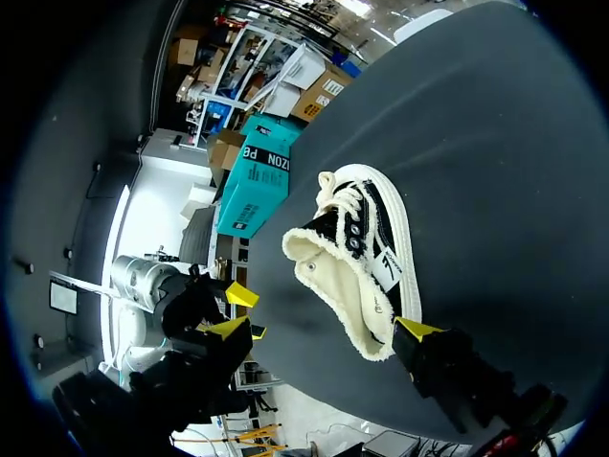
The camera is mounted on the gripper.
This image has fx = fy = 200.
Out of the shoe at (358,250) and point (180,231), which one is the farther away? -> point (180,231)
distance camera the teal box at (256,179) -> 51.3 cm
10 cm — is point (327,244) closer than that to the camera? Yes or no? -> no
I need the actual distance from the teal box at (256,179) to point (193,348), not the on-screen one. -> 49.2 cm
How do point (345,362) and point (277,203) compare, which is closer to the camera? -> point (345,362)
